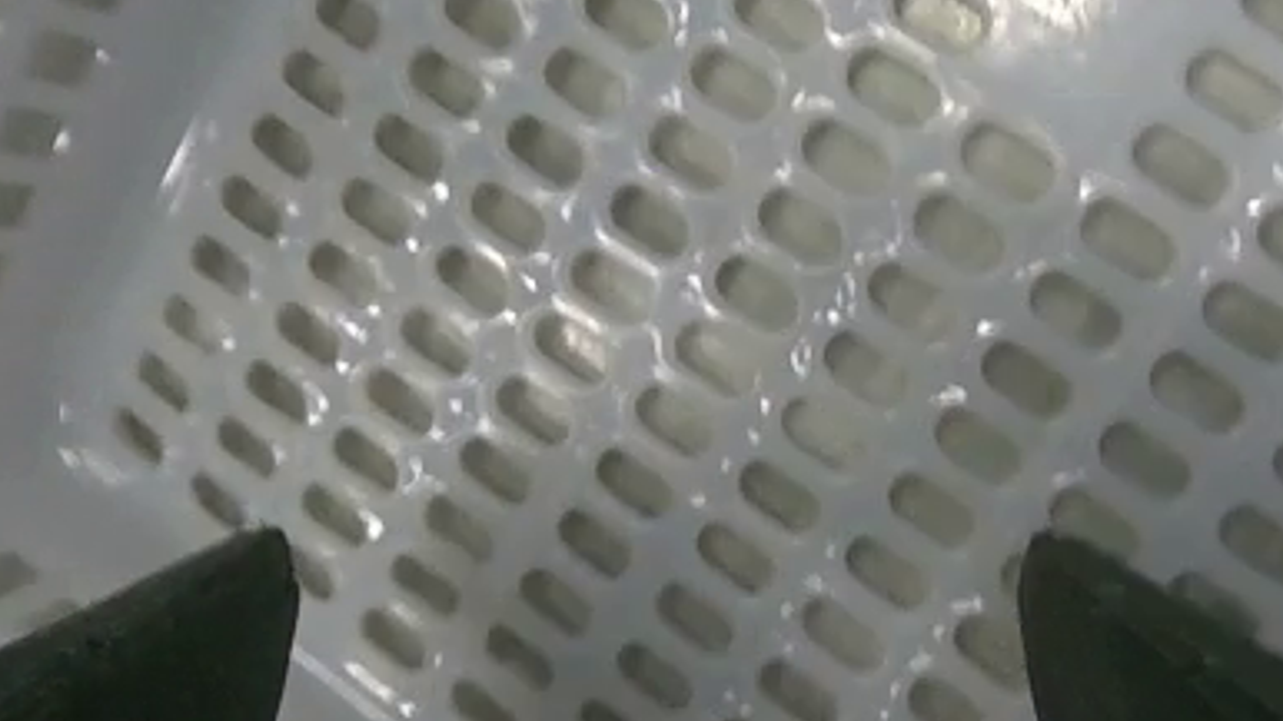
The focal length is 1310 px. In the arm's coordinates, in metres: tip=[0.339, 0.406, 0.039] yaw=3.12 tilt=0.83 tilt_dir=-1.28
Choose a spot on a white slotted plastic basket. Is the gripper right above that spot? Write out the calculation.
White slotted plastic basket: pixel (663, 131)
Going straight down, the gripper lands at: (713, 532)
Offset right in the picture ≈ -0.007 m
Offset up in the picture ≈ 0.051 m
Picture right, in the arm's axes = (cos(yaw), sin(yaw)) = (cos(3.12), sin(3.12)) = (-1.000, 0.022)
Picture up, in the arm's axes = (-sin(yaw), cos(yaw)) = (-0.022, -1.000)
Move = offset right × picture right + offset up × picture up = -0.007 × (-1.000, 0.022) + 0.051 × (-0.022, -1.000) = (0.006, -0.051) m
Target = tip + move = (0.339, 0.406) + (0.006, -0.051) = (0.345, 0.355) m
Distance to move = √(0.006² + (-0.051)²) = 0.051 m
Lined up (within 0.02 m)? 0.051 ≥ 0.02, so no
